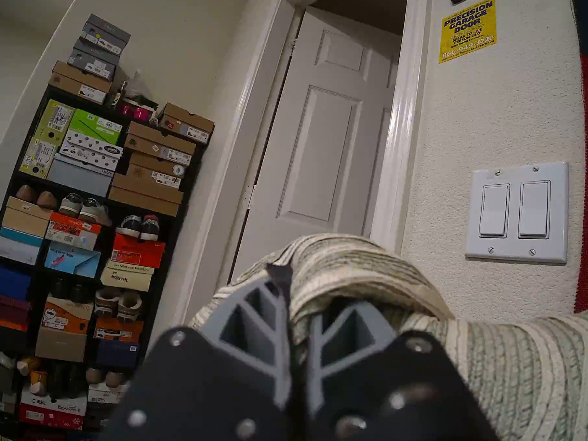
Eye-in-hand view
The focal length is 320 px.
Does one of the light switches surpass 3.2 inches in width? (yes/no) Yes
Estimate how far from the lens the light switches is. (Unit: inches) Approximately 13 inches
